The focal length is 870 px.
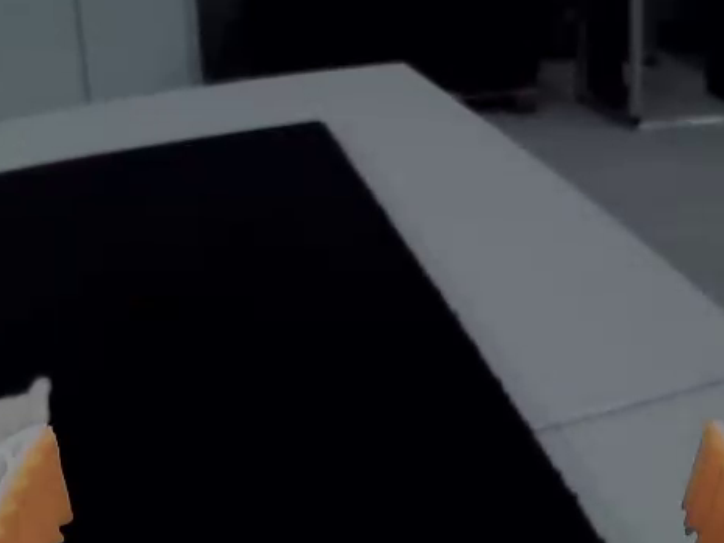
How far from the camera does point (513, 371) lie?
50.4cm

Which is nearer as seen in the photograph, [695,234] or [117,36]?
[695,234]

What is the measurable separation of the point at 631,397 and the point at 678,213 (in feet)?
7.274

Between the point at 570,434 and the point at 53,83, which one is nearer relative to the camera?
the point at 570,434

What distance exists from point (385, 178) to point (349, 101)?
26.2cm

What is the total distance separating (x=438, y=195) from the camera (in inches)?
29.29

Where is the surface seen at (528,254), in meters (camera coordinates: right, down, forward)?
(0.125, -0.013, 0.639)

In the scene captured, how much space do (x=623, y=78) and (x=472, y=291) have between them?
124.09 inches

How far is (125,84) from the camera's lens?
134.72 inches

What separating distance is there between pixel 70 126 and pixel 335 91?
1.097 feet

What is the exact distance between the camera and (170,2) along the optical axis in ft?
10.811

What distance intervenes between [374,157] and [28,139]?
0.440m

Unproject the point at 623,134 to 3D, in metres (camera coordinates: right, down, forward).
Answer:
(1.027, -0.548, 3.220)

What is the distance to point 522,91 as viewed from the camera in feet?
11.249

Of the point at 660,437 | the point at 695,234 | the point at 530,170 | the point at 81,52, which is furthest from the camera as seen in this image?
the point at 81,52

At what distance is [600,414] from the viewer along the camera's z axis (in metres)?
0.463

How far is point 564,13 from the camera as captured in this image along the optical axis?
12.798 ft

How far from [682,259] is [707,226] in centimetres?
28.2

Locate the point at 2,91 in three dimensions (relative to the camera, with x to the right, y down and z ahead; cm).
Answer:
(-152.0, -78.2, 327.7)

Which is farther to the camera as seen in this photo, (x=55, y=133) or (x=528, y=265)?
(x=55, y=133)

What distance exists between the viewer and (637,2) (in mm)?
3058

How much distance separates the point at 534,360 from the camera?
1.686 feet

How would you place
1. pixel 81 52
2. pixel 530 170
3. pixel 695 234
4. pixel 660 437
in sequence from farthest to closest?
1. pixel 81 52
2. pixel 695 234
3. pixel 530 170
4. pixel 660 437
